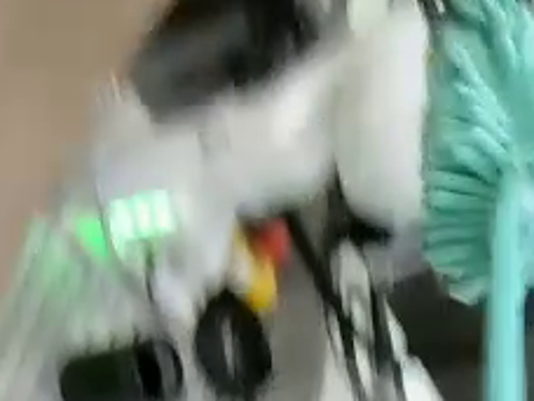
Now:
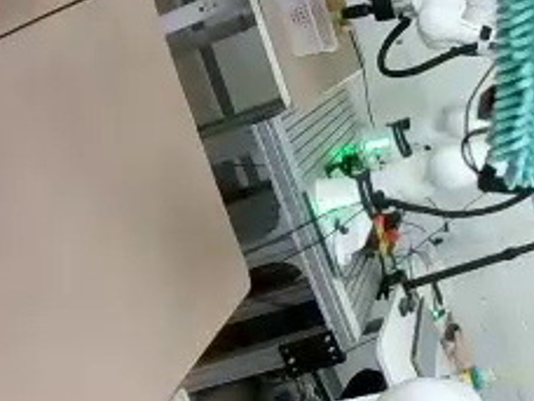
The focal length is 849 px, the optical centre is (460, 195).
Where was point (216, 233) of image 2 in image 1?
out of view
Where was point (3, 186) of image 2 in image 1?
out of view
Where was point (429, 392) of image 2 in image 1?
[386, 72]
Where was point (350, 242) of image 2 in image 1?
out of view
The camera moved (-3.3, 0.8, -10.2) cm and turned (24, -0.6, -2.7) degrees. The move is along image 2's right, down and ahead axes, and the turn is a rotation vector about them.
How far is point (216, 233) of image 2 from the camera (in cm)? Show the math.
In image 1: out of view, so can't triangulate
Estimated depth ≈ 101.6 cm
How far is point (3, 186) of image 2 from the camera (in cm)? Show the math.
In image 1: out of view, so can't triangulate
Estimated depth ≈ 60.3 cm
